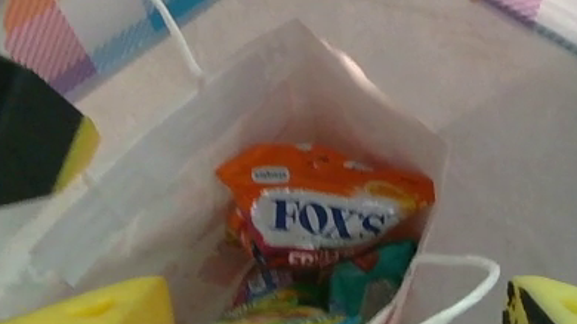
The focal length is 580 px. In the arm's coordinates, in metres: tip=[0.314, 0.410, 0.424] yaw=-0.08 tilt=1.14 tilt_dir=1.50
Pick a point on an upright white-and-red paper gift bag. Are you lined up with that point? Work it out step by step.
Upright white-and-red paper gift bag: pixel (357, 123)
Going straight down, the gripper lands: below the image
Offset right in the image ≈ 0.011 m
Offset up in the image ≈ 0.176 m
Image right, in the arm's axes = (cos(yaw), sin(yaw)) = (cos(-0.08), sin(-0.08)) = (0.997, -0.080)
Image up, in the arm's axes = (-sin(yaw), cos(yaw)) = (0.080, 0.997)
Move = offset right * image right + offset up * image up = 0.011 * (0.997, -0.080) + 0.176 * (0.080, 0.997) = (0.025, 0.175) m
New position = tip + move = (0.314, 0.410) + (0.025, 0.175) = (0.339, 0.585) m
Length of the move = sqrt(0.025^2 + 0.175^2) = 0.177 m
Lined up (within 0.02 m)? 0.177 >= 0.02, so no
